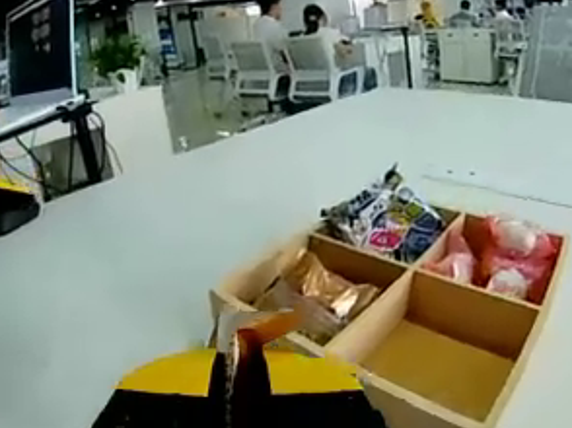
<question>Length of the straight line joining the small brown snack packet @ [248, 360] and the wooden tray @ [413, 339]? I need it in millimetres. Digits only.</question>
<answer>197</answer>
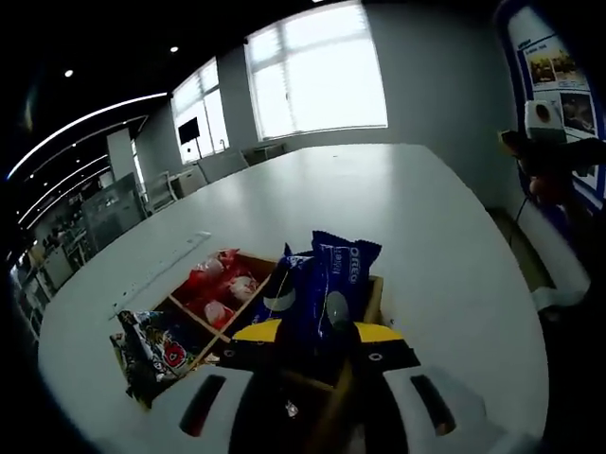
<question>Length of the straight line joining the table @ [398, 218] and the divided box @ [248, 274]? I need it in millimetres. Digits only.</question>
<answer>276</answer>
